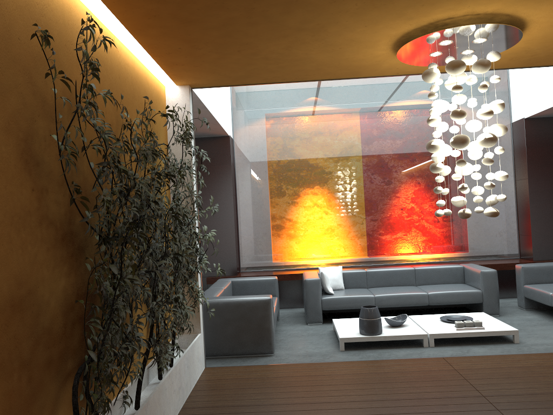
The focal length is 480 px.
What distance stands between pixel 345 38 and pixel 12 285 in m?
3.04

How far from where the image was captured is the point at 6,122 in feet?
7.10

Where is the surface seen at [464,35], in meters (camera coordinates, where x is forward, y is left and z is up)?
(3.83, -1.50, 1.37)

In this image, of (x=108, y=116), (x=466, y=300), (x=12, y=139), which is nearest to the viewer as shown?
(x=12, y=139)

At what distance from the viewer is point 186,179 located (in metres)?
5.01

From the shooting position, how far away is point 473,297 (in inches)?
266

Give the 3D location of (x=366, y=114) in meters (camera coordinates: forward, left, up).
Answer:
(8.62, -1.63, 1.68)

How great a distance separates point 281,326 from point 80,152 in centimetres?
463

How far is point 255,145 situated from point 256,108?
0.66 m

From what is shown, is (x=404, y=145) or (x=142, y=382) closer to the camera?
(x=142, y=382)

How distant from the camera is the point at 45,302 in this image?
2.42 meters

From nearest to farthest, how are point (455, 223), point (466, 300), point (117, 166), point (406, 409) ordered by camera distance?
point (117, 166) < point (406, 409) < point (466, 300) < point (455, 223)

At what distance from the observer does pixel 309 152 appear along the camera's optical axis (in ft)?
28.4

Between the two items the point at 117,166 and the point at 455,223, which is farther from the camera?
the point at 455,223

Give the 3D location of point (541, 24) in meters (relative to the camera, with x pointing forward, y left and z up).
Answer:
(3.86, -2.13, 1.47)

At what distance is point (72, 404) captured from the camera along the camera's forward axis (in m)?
2.64

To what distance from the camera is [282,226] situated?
28.3 ft

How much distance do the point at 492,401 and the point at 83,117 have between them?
11.9ft

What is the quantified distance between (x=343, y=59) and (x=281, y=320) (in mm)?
4202

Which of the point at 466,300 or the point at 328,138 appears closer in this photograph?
the point at 466,300

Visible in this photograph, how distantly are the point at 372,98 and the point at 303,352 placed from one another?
4993 millimetres

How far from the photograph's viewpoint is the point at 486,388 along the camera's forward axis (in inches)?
161

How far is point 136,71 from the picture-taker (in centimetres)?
411
